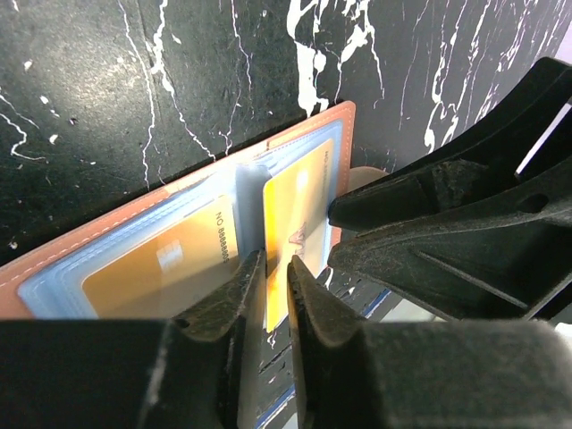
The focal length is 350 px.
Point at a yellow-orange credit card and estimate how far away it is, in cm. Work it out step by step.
Position in the image: (177, 267)
Edge pixels: (99, 315), (235, 233)
Size in the image = sqrt((235 - 99)^2 + (315 - 233)^2) = 159 px
True size: about 5.3 cm
Depth = focal length * true size / size in the image = 350 * 5.3 / 159 = 11.7 cm
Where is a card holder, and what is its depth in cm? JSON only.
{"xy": [52, 292], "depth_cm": 9.0}
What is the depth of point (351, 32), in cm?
14.7
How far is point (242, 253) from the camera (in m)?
0.143
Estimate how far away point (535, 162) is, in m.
0.157
